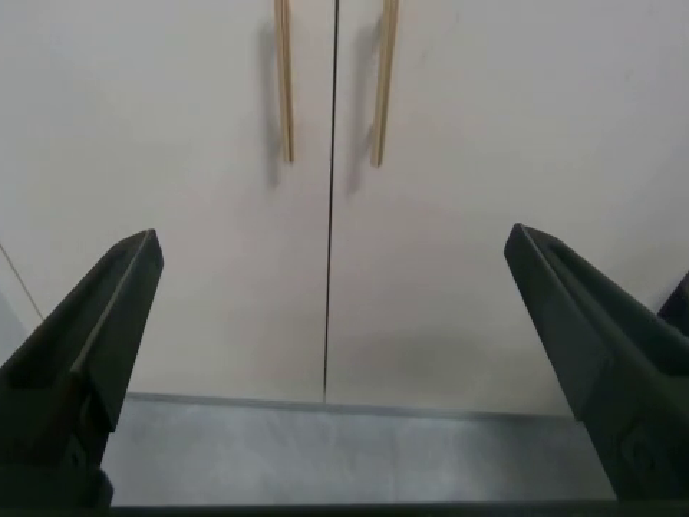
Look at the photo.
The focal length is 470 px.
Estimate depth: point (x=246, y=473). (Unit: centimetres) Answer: The depth is 77.2 cm.
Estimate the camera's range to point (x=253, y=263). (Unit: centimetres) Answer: Approximately 52.7 cm.
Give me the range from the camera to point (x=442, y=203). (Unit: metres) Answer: It's about 0.479 m away.
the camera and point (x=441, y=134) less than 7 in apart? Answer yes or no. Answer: No
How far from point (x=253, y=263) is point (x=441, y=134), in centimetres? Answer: Straight line: 24.4 cm.
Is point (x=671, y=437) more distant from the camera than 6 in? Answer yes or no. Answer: No
